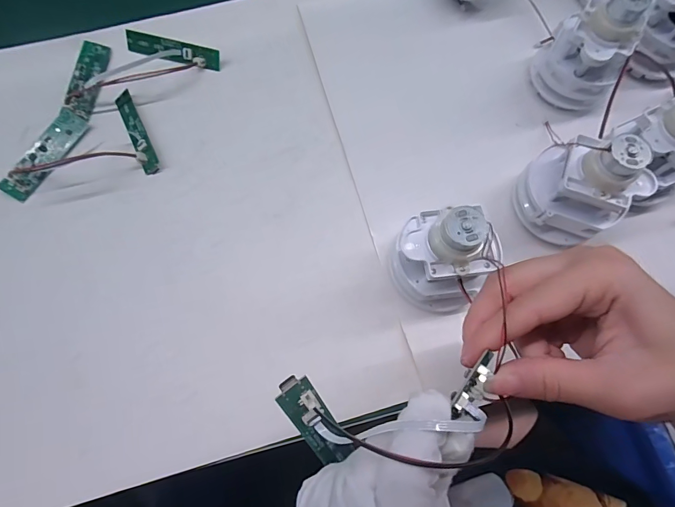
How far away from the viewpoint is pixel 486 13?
1.187 feet

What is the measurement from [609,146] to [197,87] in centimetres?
32.1

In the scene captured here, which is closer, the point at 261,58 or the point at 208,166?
the point at 208,166

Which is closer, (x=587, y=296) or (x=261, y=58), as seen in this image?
(x=587, y=296)

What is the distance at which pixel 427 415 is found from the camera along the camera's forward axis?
0.158 metres

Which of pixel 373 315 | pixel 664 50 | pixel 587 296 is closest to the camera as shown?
pixel 587 296

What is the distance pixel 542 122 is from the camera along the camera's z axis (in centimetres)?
32.8

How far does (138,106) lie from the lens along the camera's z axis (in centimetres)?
32.8

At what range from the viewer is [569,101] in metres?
0.320

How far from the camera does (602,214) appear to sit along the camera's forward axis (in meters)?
0.265

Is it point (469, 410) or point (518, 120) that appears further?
point (518, 120)

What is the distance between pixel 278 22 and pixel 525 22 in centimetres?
22.9

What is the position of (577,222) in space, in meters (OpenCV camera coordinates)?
(0.166, -0.021, 0.264)

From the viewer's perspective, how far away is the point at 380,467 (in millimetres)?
151

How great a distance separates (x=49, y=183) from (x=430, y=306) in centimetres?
32.4

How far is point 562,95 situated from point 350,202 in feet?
0.650

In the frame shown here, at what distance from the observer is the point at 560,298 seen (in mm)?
158

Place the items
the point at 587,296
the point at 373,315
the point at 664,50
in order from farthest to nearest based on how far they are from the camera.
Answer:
the point at 664,50
the point at 373,315
the point at 587,296

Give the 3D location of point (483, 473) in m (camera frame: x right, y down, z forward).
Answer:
(0.132, 0.198, 0.343)

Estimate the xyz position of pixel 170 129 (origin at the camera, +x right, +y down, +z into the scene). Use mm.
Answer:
(-142, -105, 322)

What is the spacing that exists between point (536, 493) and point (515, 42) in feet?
1.288

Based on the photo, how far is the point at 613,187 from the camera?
0.781 feet

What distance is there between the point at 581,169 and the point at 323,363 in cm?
21.8
